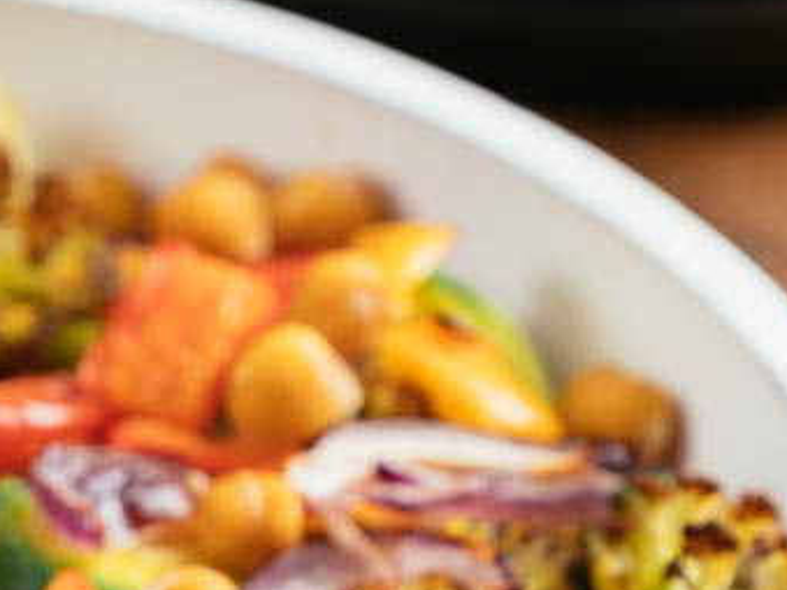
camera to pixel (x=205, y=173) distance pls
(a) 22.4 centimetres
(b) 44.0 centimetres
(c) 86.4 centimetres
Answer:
b
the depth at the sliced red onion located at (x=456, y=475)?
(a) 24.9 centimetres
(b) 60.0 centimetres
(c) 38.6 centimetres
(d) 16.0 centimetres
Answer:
c
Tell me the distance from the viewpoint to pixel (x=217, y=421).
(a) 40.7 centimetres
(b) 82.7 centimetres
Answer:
a
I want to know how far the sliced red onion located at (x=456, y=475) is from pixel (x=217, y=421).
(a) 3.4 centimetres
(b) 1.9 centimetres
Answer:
a
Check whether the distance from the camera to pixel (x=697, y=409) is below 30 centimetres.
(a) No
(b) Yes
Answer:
a
